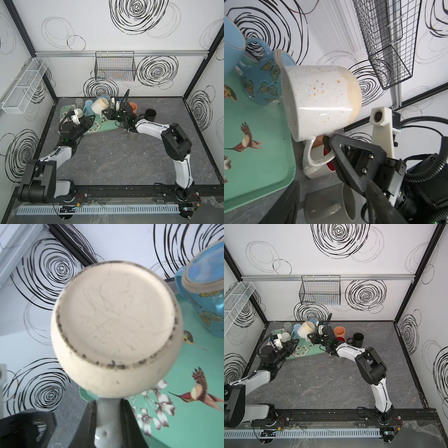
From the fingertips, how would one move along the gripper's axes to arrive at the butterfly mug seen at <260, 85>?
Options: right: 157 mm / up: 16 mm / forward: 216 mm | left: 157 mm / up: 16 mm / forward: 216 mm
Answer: left: 157 mm / up: 16 mm / forward: 216 mm
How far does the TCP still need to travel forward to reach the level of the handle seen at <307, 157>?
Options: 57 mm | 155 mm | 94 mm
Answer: 57 mm
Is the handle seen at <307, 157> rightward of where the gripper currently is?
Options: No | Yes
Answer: No
